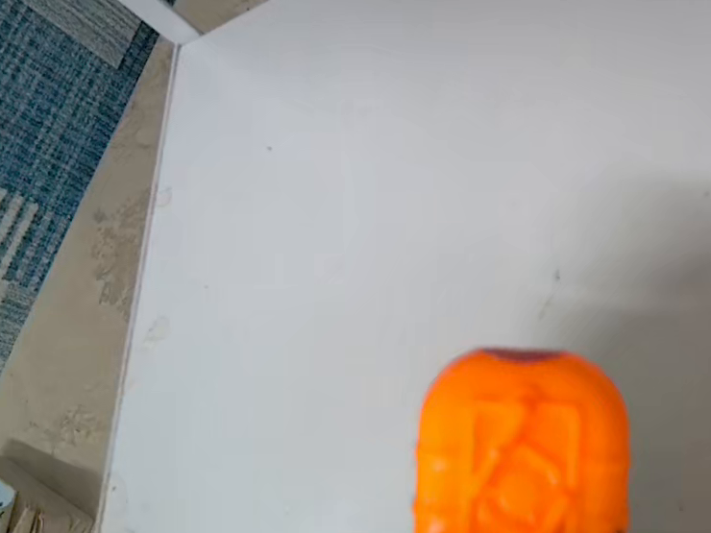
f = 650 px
### The green-orange plastic car @ 521,491 closer than pixel 188,404?
yes

### Determine whether pixel 696,473 is positioned at a distance of less than 0.2 m from the camera.
yes

### Compute the norm of the vector from the green-orange plastic car @ 521,491 to pixel 696,473. [meters]
roughly 0.050 m

### Please report the distance between the lens and pixel 258,229. [meters]
roughly 0.195 m

### Estimate how far from the lens pixel 191,344 is. [meters]
roughly 0.194 m

### Please identify which of pixel 468,480 and pixel 26,263 is nearest the camera.
pixel 468,480

### Give me the depth of pixel 390,523. [meters]
roughly 0.134 m

### Give me the direct distance from pixel 188,404 to pixel 191,344. [meters]
roughly 0.017 m

